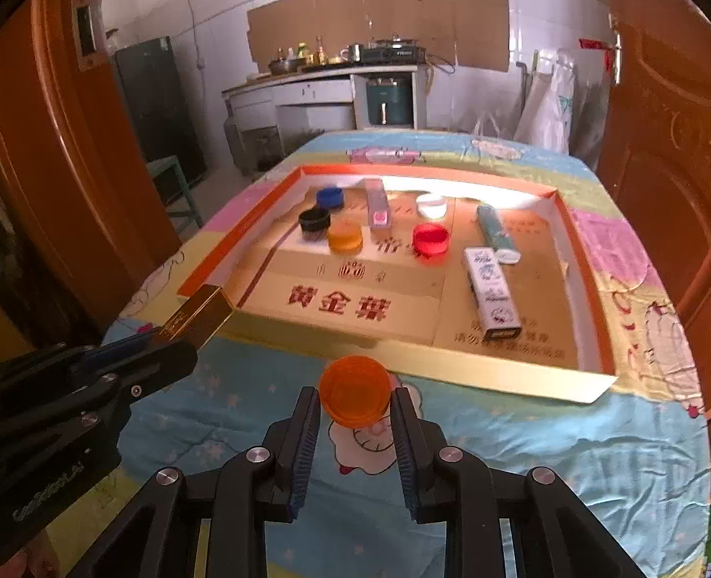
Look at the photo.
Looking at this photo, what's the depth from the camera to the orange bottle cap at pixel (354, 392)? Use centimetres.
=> 12.0 centimetres
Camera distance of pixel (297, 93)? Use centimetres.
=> 146.0 centimetres
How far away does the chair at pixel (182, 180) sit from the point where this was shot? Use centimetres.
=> 136.1 centimetres
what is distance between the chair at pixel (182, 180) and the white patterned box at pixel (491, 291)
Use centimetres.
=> 164.2 centimetres
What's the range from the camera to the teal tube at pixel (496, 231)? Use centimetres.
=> 24.0 centimetres
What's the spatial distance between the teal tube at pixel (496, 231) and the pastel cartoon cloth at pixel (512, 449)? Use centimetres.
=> 17.7 centimetres
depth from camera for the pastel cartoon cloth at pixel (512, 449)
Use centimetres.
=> 12.9 centimetres
